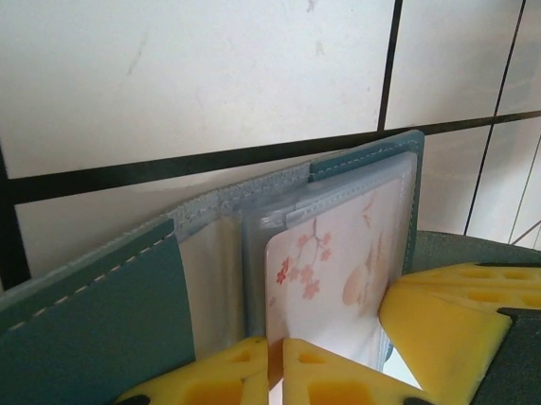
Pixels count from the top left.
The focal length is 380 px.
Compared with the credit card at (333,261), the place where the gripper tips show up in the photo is lower.
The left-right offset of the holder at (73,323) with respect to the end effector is 3 cm to the left.
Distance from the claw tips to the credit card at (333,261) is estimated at 3 cm.
